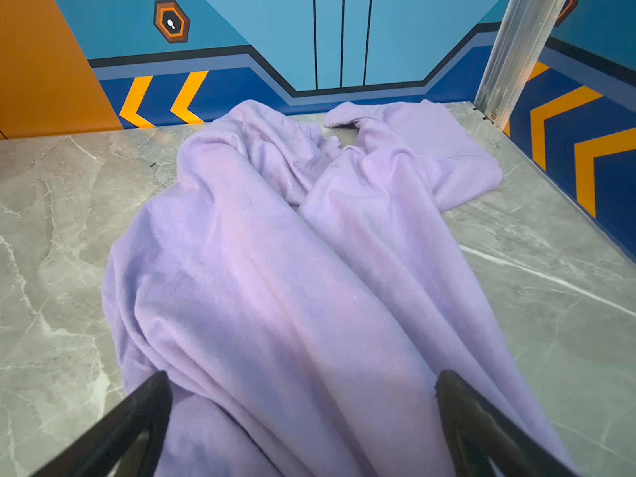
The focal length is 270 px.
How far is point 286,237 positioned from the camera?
17.2 centimetres

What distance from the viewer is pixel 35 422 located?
15.2 cm

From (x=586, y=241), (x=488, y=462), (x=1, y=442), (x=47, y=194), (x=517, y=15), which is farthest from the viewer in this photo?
(x=517, y=15)

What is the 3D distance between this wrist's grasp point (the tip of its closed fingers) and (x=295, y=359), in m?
0.06

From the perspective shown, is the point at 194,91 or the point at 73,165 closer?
the point at 73,165

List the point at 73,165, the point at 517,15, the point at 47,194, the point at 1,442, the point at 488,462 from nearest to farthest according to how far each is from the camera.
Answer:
1. the point at 488,462
2. the point at 1,442
3. the point at 47,194
4. the point at 73,165
5. the point at 517,15

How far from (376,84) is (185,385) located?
430mm

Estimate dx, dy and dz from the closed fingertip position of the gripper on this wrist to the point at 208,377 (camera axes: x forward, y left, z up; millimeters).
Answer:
(52, 55, -24)

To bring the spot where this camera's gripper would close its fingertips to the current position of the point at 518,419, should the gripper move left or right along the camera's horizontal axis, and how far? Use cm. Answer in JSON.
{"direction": "right", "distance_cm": 9.2}

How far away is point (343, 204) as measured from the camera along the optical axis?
8.55 inches

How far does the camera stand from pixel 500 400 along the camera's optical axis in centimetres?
12.5

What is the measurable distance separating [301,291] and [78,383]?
0.16 m

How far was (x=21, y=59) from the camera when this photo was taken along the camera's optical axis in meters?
0.34

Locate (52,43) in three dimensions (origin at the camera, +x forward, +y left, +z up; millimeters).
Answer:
(335, 361, 248)

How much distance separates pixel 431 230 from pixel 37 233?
361mm

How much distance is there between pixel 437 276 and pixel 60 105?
567 millimetres

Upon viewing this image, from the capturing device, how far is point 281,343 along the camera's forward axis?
158 millimetres

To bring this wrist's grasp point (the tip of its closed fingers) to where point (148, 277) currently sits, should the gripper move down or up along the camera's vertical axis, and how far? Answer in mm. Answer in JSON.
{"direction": "up", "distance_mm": 20}

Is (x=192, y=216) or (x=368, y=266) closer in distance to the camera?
(x=368, y=266)

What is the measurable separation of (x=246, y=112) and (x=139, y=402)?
0.32 m

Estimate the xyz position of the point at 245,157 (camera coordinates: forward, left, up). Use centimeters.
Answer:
(24.7, 7.0, 7.2)

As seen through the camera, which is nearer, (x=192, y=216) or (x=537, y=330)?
(x=537, y=330)

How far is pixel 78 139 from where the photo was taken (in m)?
0.37

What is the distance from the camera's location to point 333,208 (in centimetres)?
22.0

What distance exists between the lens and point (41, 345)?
0.18m

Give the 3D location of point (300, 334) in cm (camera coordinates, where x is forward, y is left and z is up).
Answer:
(14.3, 1.0, -4.7)

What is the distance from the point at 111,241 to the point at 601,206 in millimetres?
502
